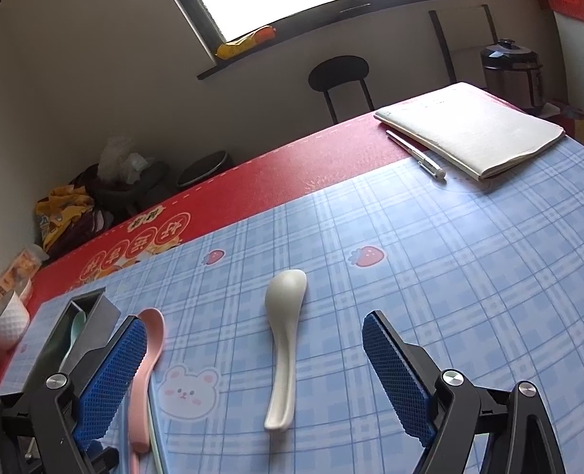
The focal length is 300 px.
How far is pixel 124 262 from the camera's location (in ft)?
1.443

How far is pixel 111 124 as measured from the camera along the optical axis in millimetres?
1093

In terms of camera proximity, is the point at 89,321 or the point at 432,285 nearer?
the point at 432,285

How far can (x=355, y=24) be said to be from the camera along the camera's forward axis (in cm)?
94.9

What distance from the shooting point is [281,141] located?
3.989 ft

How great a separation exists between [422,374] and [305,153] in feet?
1.399

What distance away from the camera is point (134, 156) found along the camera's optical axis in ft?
3.285

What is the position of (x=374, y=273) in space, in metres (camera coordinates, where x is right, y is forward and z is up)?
(0.066, 0.230, -0.028)

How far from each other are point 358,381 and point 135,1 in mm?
1410

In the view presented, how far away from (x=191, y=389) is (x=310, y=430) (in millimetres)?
106

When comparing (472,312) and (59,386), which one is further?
(472,312)

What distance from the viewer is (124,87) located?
1.015m

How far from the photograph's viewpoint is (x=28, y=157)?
863mm

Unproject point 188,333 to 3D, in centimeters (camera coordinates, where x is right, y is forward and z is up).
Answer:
(-9.5, 25.5, -9.1)

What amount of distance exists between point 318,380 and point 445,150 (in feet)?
0.879

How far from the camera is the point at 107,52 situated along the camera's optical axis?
91.2 centimetres

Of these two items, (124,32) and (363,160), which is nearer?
(363,160)
